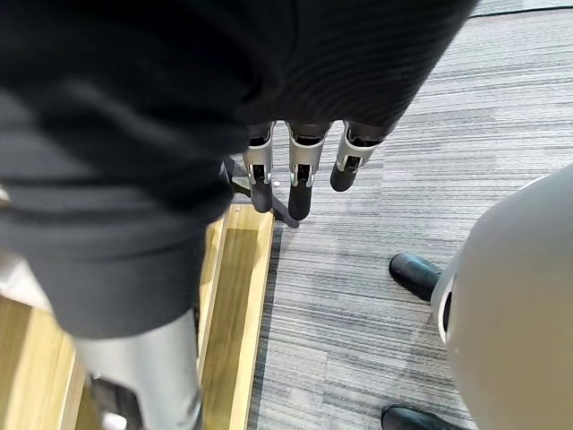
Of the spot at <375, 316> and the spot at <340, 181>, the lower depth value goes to the spot at <340, 181>.
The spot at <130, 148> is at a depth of 4.3cm.
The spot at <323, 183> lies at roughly 65.3cm from the camera.
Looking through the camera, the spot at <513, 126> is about 53.3cm away.
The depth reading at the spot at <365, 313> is 55.6cm.
